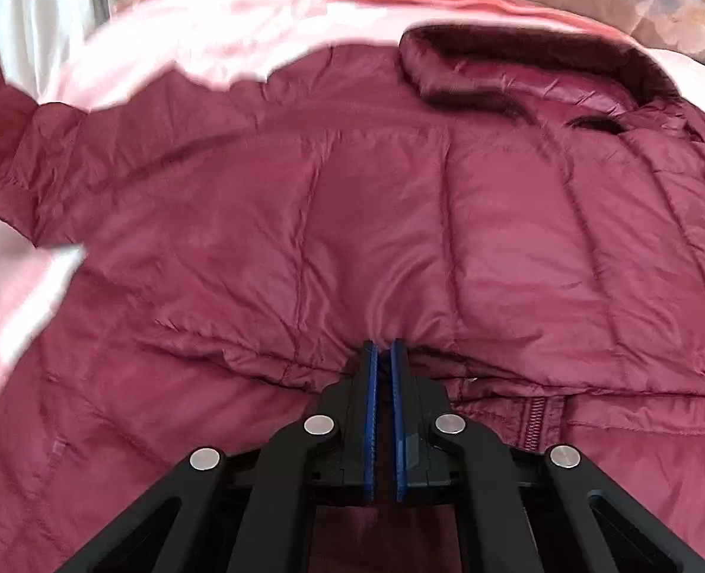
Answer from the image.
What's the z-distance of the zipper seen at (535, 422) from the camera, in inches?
Maybe 4.2 inches.

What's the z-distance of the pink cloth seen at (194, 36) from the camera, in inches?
Maybe 13.1 inches.

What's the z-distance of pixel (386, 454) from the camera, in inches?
Maybe 3.9 inches.

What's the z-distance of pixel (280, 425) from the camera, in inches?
Maybe 4.5 inches.

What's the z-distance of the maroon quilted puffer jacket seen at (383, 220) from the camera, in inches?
Maybe 6.4 inches.

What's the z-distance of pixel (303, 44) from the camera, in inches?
Maybe 13.7 inches.

